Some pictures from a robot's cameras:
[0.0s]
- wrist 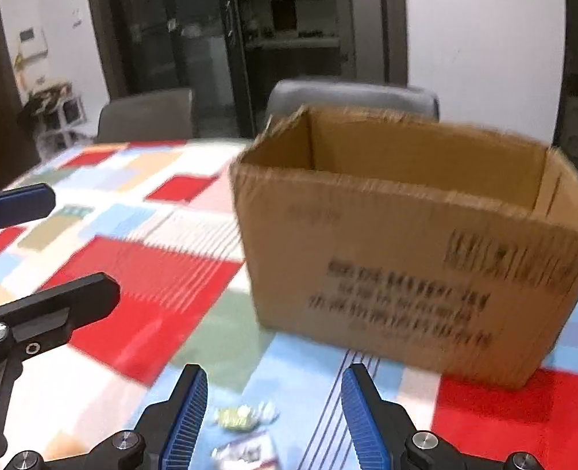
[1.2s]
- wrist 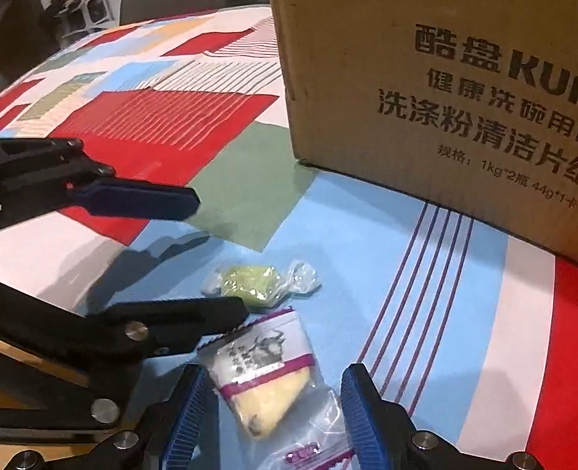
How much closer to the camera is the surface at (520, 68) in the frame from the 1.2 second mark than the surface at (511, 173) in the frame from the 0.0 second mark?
6.6 in
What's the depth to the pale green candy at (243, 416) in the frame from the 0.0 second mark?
About 8.8 in
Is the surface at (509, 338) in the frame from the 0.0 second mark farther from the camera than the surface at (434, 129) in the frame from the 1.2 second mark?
Yes
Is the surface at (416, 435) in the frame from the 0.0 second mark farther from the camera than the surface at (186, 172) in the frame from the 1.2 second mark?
No
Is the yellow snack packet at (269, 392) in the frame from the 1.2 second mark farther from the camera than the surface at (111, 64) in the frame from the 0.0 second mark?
No
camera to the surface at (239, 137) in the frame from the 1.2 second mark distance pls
About 9.5 in
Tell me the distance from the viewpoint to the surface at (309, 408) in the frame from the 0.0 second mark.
About 9.2 in
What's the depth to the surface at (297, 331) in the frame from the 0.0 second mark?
About 11.1 in
